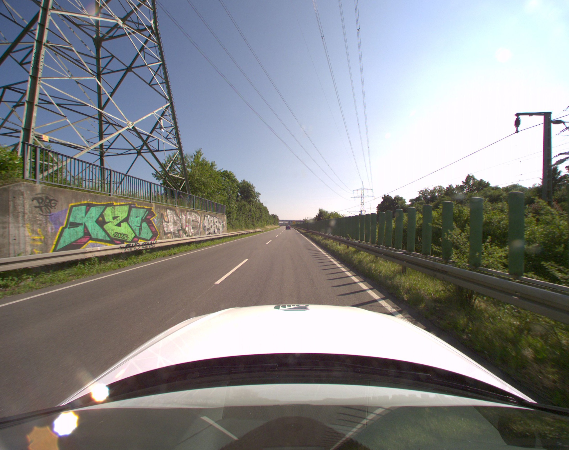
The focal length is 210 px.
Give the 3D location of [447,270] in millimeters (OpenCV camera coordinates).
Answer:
(2908, 841, 3897)

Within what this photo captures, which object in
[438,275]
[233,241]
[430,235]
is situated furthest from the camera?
[233,241]

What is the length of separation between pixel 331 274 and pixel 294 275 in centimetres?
112

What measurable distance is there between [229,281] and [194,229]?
11423 mm

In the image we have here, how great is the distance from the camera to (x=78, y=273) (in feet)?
21.7

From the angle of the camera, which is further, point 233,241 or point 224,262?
point 233,241

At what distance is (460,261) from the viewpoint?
3.91 meters

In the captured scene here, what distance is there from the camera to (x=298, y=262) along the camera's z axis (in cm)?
870

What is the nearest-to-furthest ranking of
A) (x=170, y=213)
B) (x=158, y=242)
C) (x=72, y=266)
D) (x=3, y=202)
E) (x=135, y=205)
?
(x=3, y=202) < (x=72, y=266) < (x=135, y=205) < (x=158, y=242) < (x=170, y=213)

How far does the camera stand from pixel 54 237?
6.46 meters

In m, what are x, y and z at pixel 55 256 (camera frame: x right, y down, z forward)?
(-6.64, 0.92, 6.07)

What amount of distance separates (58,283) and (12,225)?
72.4 inches

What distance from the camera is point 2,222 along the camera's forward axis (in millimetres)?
5464

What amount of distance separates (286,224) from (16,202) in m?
64.0

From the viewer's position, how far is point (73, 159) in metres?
7.26

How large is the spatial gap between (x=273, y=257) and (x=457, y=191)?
173 feet

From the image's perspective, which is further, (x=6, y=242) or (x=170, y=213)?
(x=170, y=213)

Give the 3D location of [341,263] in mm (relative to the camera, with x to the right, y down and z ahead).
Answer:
(2041, 1498, 8222)

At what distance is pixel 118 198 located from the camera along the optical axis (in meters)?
8.92

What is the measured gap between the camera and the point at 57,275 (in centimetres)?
622

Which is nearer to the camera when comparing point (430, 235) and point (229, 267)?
point (430, 235)

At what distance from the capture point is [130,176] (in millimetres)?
9768

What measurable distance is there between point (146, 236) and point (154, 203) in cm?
207
